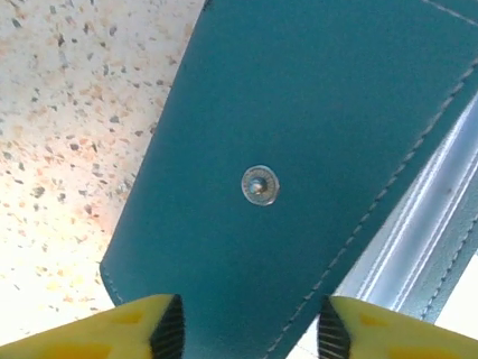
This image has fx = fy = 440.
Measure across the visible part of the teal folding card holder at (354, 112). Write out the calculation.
True size ≈ 8.7 cm
Opposite edges: (155, 131), (469, 257)
Size in the image = √((469 − 155)² + (257 − 131)²) = 338 px
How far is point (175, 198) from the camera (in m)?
0.110
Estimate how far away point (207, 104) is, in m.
0.103
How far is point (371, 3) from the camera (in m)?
0.081
